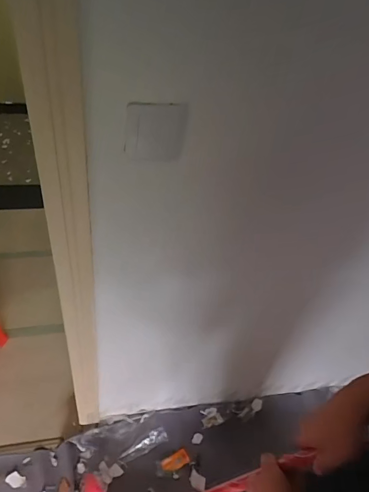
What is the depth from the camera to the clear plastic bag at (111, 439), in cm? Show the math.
Opposite edges: (80, 456), (161, 427)
Actual size parallel to the image plane ~ 32.8 cm
Apparent size = sqrt((161 - 80)**2 + (456 - 427)**2) = 86 px
Focal length ~ 340 px
Distance = focal length * actual size / apparent size = 340 * 32.8 / 86 = 129.7 cm
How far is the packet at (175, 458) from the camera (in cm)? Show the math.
Opposite edges: (162, 469), (188, 453)
Actual size parallel to the image plane ~ 11.5 cm
Apparent size = sqrt((188 - 162)**2 + (469 - 453)**2) = 31 px
Distance = focal length * actual size / apparent size = 340 * 11.5 / 31 = 126.1 cm
